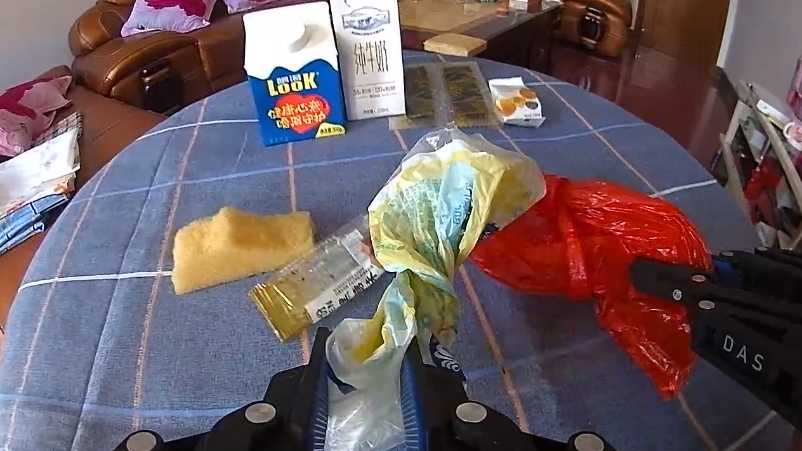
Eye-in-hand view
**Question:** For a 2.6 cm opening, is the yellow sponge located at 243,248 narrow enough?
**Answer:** No.

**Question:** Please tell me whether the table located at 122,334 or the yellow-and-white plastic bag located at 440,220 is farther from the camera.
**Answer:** table

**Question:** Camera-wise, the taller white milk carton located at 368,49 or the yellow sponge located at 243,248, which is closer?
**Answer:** yellow sponge

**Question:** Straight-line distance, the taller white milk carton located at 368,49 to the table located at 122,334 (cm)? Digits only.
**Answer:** 27.5

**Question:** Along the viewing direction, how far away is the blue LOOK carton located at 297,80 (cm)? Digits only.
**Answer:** 28.5

